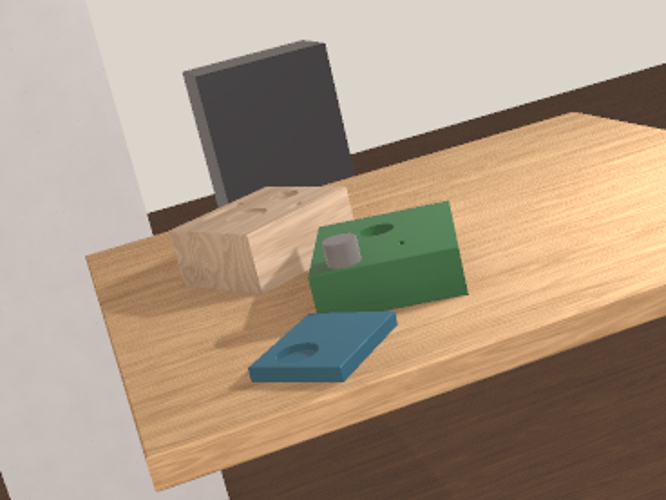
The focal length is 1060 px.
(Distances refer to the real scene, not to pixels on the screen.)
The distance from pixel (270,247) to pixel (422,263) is 8.0 inches.
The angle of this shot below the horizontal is 17°.
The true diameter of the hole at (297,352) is 1.5 inches.
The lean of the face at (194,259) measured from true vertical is 0°.
